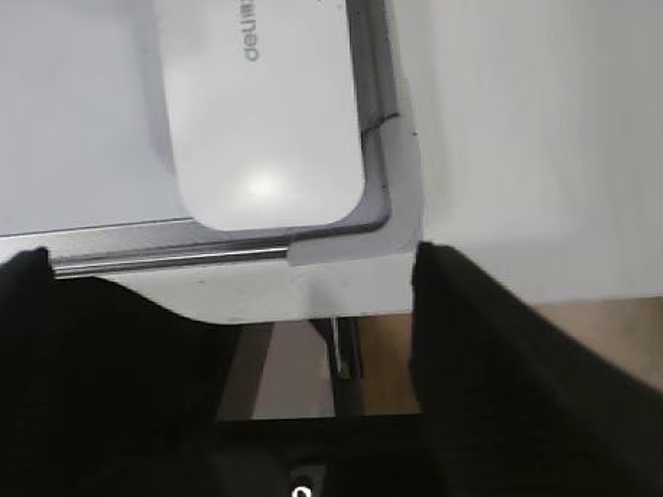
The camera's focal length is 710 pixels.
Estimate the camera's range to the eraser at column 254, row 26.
0.226 m

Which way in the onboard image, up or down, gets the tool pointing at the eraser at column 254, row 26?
Up

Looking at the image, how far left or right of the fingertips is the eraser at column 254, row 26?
Right: 0.011 m

